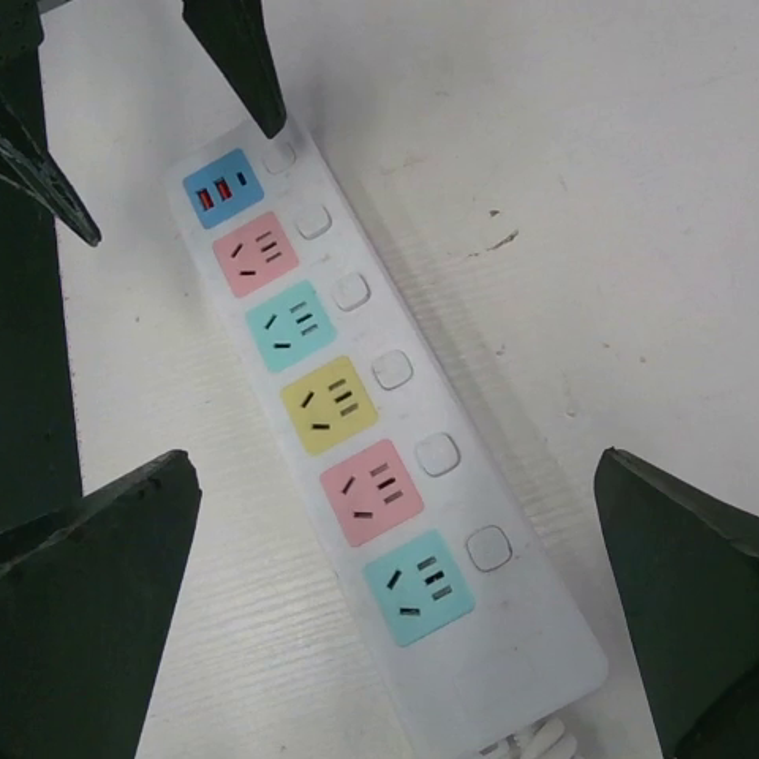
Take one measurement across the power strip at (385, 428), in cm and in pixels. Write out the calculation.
Actual span ≈ 7.3 cm
Edge pixels: (297, 478), (451, 391)
Apparent span = √((451 − 297)² + (478 − 391)²) = 177 px
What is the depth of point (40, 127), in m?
0.41
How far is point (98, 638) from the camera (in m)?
0.10
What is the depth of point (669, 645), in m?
0.11
